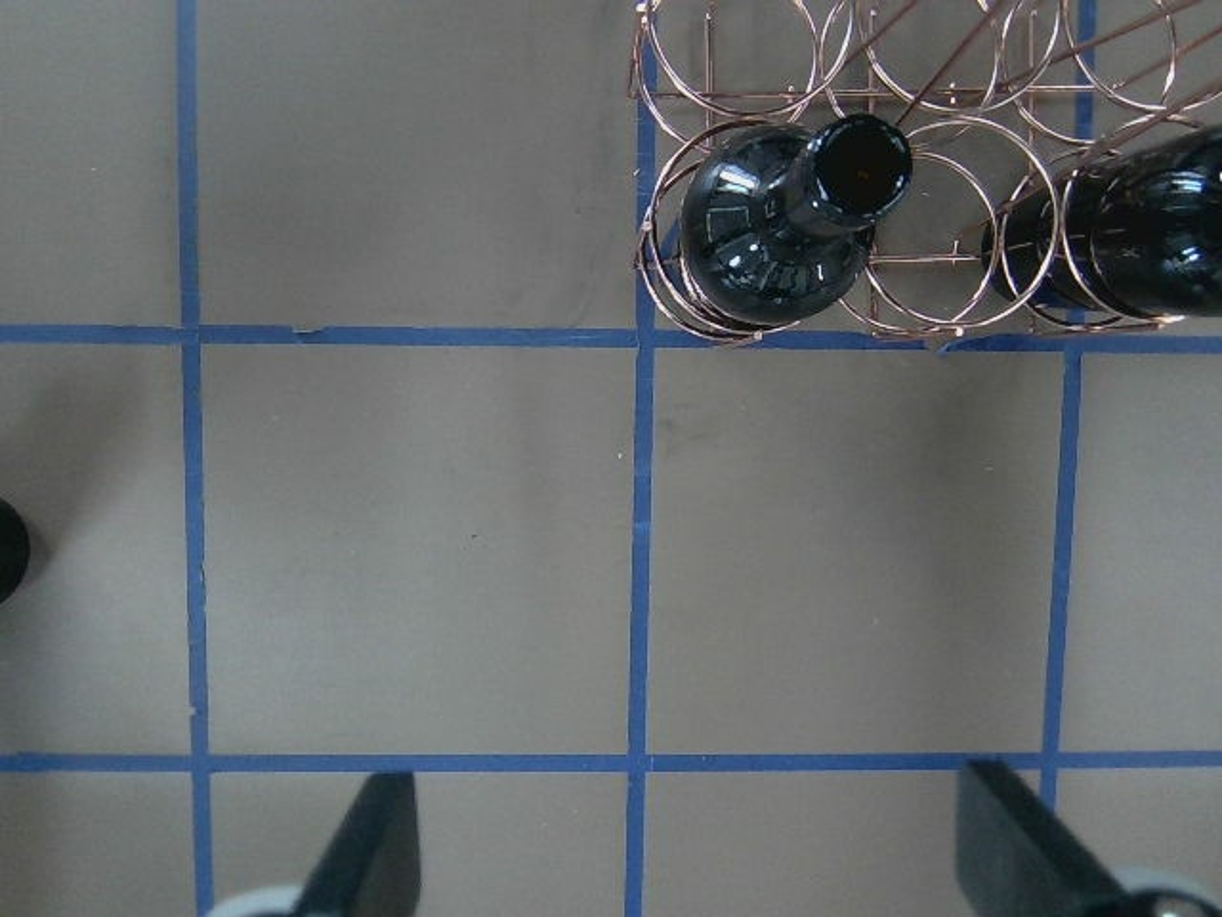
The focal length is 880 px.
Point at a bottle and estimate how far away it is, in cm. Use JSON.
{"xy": [787, 201], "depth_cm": 26.3}
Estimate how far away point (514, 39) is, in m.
0.465
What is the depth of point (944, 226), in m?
0.480
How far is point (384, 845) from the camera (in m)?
0.124
